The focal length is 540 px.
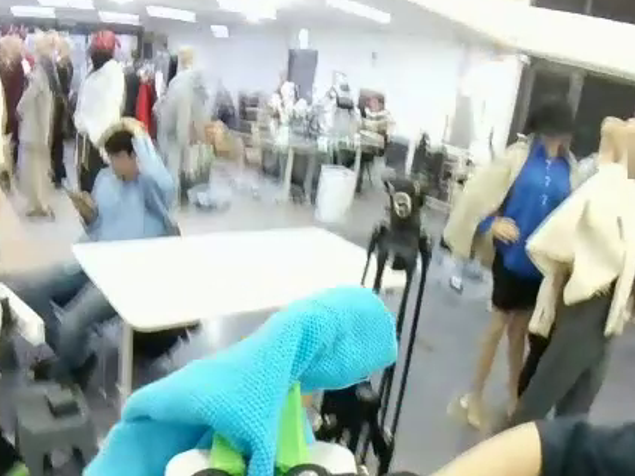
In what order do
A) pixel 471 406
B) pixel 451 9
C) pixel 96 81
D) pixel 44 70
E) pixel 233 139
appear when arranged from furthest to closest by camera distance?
pixel 233 139
pixel 451 9
pixel 44 70
pixel 96 81
pixel 471 406

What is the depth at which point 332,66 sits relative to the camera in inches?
289.69

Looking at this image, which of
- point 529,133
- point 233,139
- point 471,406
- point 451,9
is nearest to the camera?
point 529,133

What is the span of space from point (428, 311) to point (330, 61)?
4446mm

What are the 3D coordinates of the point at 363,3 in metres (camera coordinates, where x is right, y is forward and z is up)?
(0.576, 6.129, 2.822)

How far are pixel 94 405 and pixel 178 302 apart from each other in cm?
120.6

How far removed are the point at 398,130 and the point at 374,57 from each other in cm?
110.7

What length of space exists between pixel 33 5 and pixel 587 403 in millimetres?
6418

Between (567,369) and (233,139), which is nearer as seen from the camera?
(567,369)

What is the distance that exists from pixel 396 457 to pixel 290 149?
17.511 feet

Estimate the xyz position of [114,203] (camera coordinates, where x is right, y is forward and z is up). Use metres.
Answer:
(-0.902, 2.312, 0.163)

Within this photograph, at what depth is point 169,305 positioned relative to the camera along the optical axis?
4.979 ft

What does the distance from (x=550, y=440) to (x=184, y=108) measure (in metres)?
5.412

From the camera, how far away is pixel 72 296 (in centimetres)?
237.6

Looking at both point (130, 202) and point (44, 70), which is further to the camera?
point (44, 70)

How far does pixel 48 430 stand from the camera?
1.545 metres

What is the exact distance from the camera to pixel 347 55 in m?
7.360

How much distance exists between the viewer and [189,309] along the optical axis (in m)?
1.511

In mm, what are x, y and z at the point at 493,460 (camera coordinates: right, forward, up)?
(220, 605, -268)

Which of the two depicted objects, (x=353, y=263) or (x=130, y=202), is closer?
(x=353, y=263)

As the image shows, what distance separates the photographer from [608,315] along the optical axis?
196.1cm

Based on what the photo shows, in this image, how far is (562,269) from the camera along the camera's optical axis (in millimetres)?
2012

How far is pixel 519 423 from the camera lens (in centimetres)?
222.5
